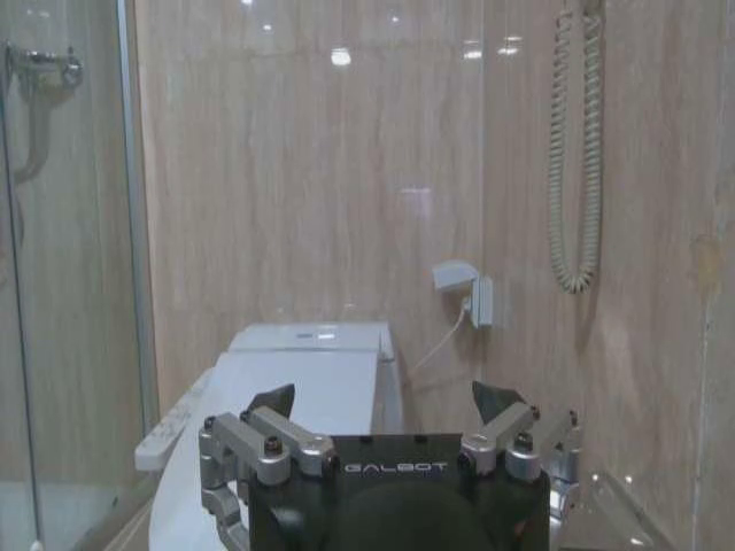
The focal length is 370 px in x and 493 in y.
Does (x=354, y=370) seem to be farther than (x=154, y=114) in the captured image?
No

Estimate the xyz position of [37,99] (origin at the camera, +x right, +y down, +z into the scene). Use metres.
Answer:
(-0.811, -0.343, 0.897)

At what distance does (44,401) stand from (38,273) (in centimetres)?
23.2

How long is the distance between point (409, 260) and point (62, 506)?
1074 millimetres

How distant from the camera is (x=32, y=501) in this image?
901mm

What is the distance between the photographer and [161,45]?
116.5 cm

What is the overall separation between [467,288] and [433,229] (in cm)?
16.1

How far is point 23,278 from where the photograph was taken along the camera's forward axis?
0.847 m

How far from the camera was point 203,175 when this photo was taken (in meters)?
1.171

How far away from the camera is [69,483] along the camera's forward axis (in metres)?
1.030

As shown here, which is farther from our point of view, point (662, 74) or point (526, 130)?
point (526, 130)

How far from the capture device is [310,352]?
0.840 meters

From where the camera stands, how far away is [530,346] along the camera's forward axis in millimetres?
679

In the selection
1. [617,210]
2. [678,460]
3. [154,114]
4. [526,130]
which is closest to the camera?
[678,460]

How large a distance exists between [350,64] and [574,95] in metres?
0.753

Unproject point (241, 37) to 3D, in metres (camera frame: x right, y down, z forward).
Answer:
(-0.400, -0.577, 1.139)

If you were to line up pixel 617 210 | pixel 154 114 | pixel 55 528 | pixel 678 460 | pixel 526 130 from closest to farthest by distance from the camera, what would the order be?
pixel 678 460
pixel 617 210
pixel 526 130
pixel 55 528
pixel 154 114

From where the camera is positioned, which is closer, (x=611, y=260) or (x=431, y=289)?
(x=611, y=260)

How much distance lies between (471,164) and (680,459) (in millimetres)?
838

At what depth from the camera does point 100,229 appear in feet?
3.555

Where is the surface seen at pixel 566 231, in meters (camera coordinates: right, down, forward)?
(0.277, -0.059, 0.526)

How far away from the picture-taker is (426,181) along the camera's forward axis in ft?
3.539

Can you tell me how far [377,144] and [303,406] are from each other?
2.066 ft
